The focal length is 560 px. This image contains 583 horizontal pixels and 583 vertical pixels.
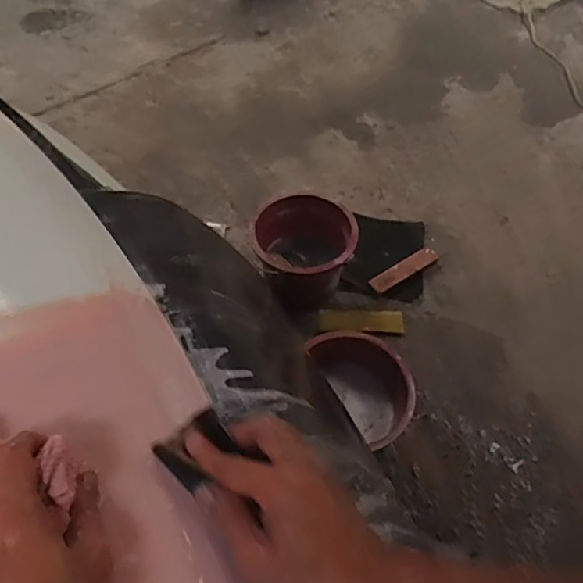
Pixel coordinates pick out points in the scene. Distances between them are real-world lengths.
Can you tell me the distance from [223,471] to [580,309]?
1544 millimetres

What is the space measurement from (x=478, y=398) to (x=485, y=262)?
0.462 meters

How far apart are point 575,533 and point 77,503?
126.2 cm

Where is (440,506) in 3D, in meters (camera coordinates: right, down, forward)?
(0.342, 0.492, 1.288)

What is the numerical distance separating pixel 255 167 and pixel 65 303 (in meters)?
1.596

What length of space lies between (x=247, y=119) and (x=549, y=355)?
1391 millimetres

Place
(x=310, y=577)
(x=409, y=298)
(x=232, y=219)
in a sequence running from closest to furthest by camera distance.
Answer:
(x=310, y=577) → (x=409, y=298) → (x=232, y=219)

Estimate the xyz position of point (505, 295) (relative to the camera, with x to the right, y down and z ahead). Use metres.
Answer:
(0.633, 0.013, 1.661)

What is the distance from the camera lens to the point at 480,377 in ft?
4.811

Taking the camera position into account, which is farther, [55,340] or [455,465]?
[455,465]

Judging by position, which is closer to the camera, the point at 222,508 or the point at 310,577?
the point at 310,577

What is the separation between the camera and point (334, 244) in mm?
1583

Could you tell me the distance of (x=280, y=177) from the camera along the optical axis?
189.5 centimetres

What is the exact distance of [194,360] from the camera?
0.476 metres

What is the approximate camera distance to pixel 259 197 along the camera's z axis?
6.159ft

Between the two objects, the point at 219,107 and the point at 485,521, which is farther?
the point at 219,107

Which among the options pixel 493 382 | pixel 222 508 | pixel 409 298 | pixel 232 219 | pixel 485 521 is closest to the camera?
pixel 222 508

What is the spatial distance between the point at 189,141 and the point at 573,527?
175.2 cm

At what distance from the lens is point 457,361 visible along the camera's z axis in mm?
1489

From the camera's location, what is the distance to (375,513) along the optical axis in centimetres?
50.7

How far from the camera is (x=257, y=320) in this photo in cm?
71.4

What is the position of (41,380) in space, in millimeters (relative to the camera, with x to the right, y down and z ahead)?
(-174, 62, 390)

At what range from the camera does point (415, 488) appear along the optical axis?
1.310m
